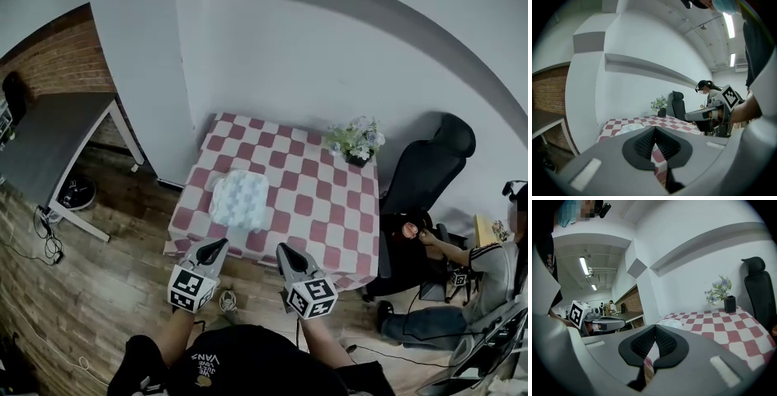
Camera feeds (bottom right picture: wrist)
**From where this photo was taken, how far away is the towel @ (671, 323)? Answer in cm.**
It's about 34.3 cm away.

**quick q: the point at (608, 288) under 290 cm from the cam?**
no

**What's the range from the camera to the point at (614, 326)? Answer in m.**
Close to 0.132 m.

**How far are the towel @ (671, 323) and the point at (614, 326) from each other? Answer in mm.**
320 mm or so.

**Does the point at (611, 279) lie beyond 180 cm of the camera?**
yes

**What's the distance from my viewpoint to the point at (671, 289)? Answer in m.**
Around 0.790 m.

